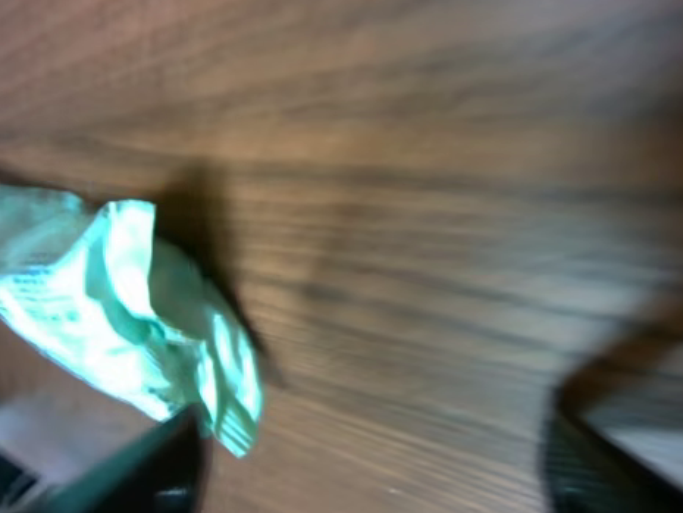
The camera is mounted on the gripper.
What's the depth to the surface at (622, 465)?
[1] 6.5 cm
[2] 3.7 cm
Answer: [1] 6.5 cm
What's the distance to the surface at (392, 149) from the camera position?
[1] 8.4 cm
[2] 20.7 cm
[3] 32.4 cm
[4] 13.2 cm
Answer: [1] 8.4 cm
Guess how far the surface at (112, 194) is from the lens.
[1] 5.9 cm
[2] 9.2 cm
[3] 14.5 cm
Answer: [3] 14.5 cm
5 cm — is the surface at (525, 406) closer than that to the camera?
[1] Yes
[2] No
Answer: [2] No
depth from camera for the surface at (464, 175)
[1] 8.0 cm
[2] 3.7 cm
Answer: [1] 8.0 cm
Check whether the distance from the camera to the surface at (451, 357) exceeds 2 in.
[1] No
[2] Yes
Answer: [2] Yes
